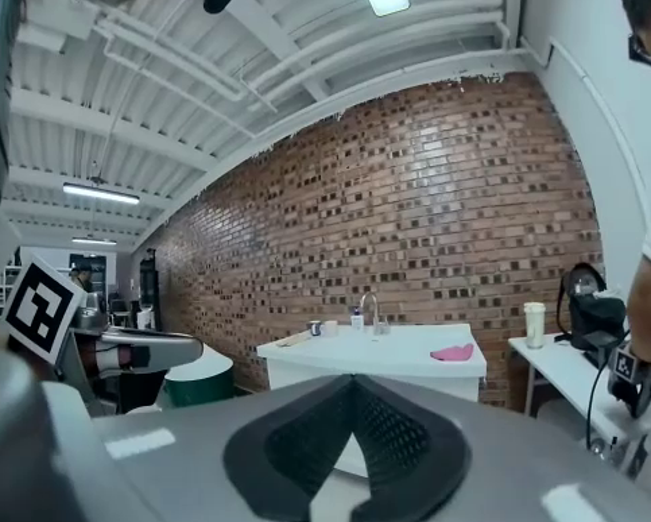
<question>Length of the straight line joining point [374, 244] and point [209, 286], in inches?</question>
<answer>75.6 in</answer>
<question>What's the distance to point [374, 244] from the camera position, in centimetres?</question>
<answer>123.2 cm</answer>
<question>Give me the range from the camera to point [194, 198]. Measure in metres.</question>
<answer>2.624 m</answer>
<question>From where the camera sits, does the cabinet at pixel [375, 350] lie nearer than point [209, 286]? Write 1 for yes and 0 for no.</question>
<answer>1</answer>
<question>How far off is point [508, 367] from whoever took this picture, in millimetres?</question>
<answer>749 mm</answer>
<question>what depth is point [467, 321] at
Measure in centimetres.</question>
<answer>90.8 cm</answer>
